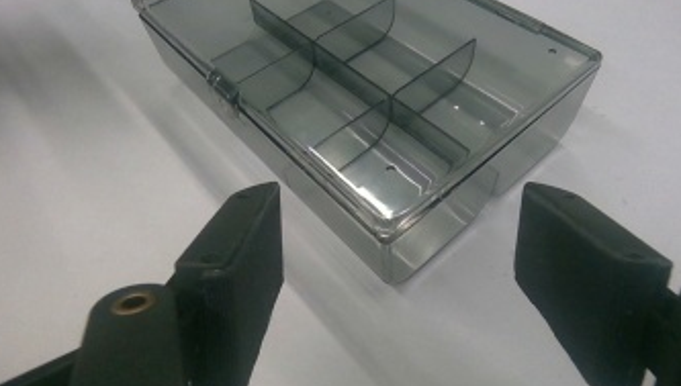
**Question:** Which of the spot at column 197, row 327 and the spot at column 360, row 119 is the camera farther from? Tell me briefly.
**Answer:** The spot at column 360, row 119 is farther.

**Question:** Which of the spot at column 37, row 329 and the spot at column 379, row 35 is the camera farther from? Tell me briefly.
**Answer:** The spot at column 379, row 35 is farther.

**Question:** Which of the spot at column 459, row 60 and the spot at column 538, row 25 is the camera farther from? Tell me briefly.
**Answer:** The spot at column 459, row 60 is farther.

